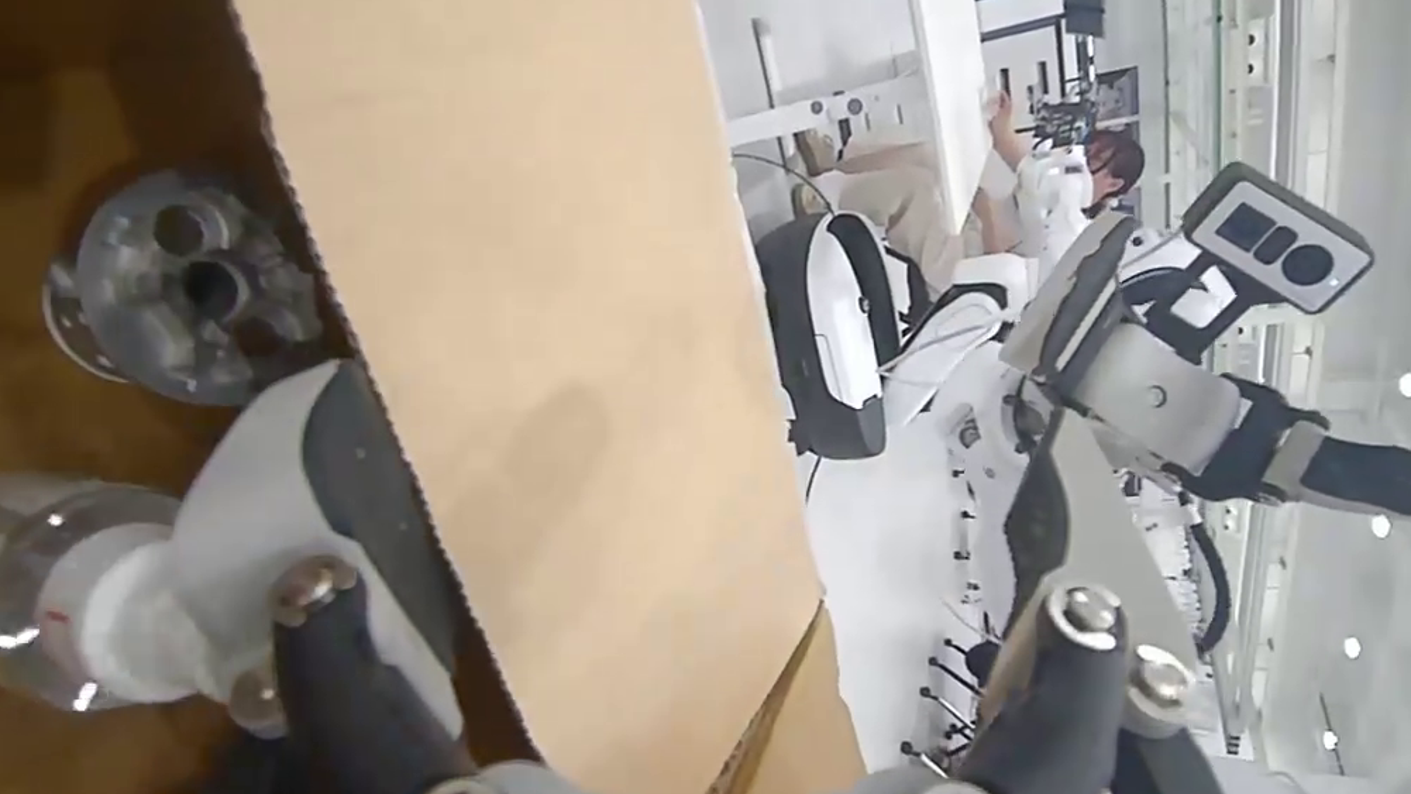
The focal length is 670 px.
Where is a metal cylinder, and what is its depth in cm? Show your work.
Location: (179, 302)
Edges: (127, 381), (263, 217)
Apparent size = sqrt((263 - 127)^2 + (381 - 217)^2) = 213 px
Real size ≈ 5.6 cm
Depth = focal length * real size / apparent size = 670 * 5.6 / 213 = 17.6 cm
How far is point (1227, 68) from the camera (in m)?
6.453
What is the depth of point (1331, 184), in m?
6.500
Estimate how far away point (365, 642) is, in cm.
7.1
